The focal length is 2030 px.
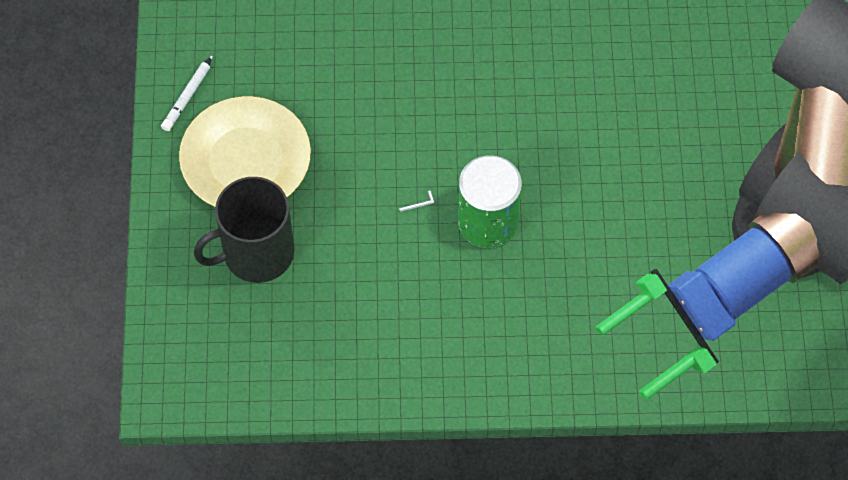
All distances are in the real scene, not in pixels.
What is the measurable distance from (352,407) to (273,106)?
0.41 metres

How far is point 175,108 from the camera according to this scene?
8.425 feet

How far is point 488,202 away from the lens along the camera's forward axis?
2.40 metres

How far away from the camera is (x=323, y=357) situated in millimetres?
2432

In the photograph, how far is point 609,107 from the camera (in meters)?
2.58

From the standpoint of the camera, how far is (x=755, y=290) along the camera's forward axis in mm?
2088

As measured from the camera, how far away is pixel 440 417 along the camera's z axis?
2.40 m

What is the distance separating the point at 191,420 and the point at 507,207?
44.9cm

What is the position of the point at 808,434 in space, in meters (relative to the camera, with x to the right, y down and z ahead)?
(0.612, 0.309, 3.236)

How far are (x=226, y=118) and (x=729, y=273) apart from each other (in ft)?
2.50

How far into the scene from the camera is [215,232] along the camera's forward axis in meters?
2.40

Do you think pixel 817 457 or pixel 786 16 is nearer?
pixel 786 16

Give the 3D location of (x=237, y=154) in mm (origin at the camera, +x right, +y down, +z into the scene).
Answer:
(-234, -107, 2548)

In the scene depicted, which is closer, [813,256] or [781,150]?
[813,256]

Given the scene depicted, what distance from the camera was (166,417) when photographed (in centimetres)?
239.9

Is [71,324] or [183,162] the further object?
[71,324]

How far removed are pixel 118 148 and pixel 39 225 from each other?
191 millimetres
